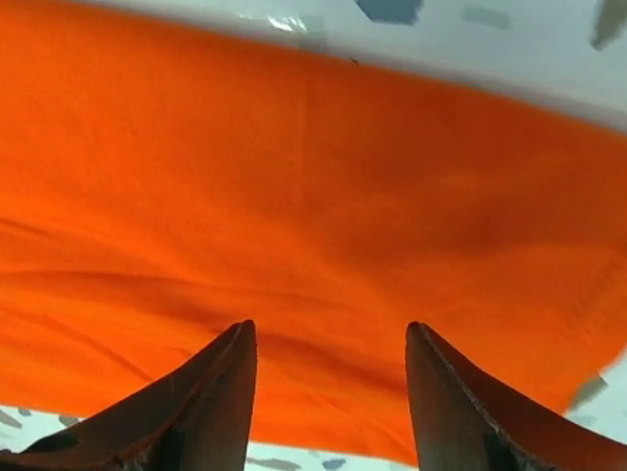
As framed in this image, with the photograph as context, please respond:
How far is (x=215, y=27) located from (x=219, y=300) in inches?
3.62

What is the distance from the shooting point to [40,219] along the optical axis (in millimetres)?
183

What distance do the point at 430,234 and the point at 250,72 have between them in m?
0.065

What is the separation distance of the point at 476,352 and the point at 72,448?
146mm

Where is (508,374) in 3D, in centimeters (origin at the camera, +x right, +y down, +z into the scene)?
(6.6, 4.7, 19.0)

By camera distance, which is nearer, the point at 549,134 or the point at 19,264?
the point at 549,134

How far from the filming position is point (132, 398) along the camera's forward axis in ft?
0.304

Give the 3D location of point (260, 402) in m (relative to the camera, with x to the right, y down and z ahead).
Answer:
(-0.022, 0.069, 0.236)

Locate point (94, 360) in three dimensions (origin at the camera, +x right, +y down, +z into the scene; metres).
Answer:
(-0.090, 0.052, 0.239)

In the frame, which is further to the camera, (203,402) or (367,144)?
(367,144)

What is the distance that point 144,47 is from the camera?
0.141 m

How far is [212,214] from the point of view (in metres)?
0.171

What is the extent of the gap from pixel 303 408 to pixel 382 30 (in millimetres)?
159

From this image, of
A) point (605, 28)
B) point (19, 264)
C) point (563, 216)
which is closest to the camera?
point (605, 28)

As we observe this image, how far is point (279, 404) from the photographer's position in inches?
9.28

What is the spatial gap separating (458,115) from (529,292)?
0.193 feet

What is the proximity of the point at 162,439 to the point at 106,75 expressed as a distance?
10.4cm

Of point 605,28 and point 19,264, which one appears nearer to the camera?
point 605,28

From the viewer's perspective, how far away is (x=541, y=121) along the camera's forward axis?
0.135 m

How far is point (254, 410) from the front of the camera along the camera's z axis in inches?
9.46

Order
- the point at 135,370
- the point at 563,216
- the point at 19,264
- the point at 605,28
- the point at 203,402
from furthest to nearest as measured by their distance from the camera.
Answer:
the point at 135,370, the point at 19,264, the point at 563,216, the point at 605,28, the point at 203,402

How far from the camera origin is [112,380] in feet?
0.811

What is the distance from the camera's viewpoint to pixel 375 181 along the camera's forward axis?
15.5cm
